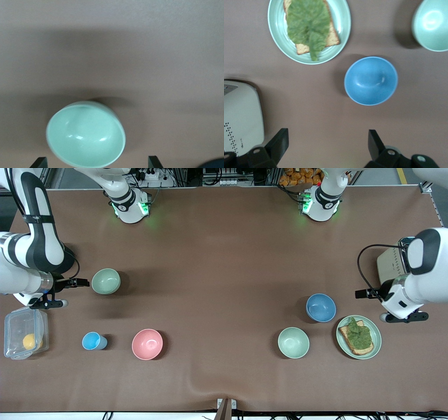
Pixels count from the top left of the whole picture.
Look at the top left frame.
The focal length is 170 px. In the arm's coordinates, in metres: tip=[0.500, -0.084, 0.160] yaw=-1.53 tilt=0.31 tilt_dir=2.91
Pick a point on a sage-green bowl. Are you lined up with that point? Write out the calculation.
Sage-green bowl: at (86, 135)
Where the gripper would land: (110, 93)
Error right in the picture ~ -0.049 m
Error up in the picture ~ -0.088 m
Picture right, in the arm's axes = (cos(yaw), sin(yaw)) = (cos(-1.53), sin(-1.53)) = (0.041, -0.999)
Picture up, in the arm's axes = (-sin(yaw), cos(yaw)) = (0.999, 0.041)
Move = error right * picture right + error up * picture up = -0.049 * (0.041, -0.999) + (-0.088) * (0.999, 0.041) = (-0.090, 0.045) m
New position = tip + move = (0.500, -0.084) + (-0.090, 0.045) = (0.410, -0.039) m
Length of the move = sqrt((-0.090)**2 + 0.045**2) = 0.101 m
Lined up (within 0.02 m)? 0.101 >= 0.02, so no
